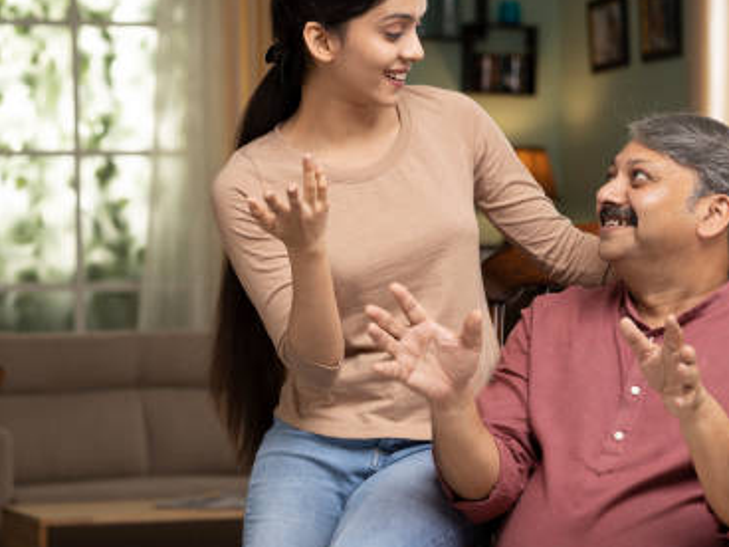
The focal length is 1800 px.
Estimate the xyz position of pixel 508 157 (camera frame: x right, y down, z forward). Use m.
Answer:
(0.20, -0.16, 2.56)

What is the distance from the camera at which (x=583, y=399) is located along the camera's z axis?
2.32m

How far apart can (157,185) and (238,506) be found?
2.19m

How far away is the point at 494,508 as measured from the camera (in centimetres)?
227

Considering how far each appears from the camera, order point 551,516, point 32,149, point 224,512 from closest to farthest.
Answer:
point 551,516 < point 224,512 < point 32,149

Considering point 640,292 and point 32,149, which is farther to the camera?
point 32,149

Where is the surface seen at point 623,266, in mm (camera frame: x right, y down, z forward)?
(339, -9, 2364)

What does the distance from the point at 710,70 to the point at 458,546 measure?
13.4ft

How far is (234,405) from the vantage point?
8.52 ft

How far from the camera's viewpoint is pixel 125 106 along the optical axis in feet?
23.0

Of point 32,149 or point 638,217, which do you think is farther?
point 32,149

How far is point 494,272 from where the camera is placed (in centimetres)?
280

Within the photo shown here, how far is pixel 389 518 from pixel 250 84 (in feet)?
16.2

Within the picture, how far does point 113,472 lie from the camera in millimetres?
5834

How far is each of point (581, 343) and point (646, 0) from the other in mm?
4681

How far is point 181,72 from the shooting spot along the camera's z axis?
22.9 feet

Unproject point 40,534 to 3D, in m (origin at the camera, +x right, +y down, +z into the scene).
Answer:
(-0.87, 0.70, 4.77)

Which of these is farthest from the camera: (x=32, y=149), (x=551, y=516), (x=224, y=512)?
(x=32, y=149)

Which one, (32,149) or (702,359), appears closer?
(702,359)

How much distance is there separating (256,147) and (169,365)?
12.1 feet

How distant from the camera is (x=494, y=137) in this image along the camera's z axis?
2.55m

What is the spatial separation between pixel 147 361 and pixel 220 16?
1.59 m

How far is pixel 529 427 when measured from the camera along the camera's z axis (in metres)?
2.36
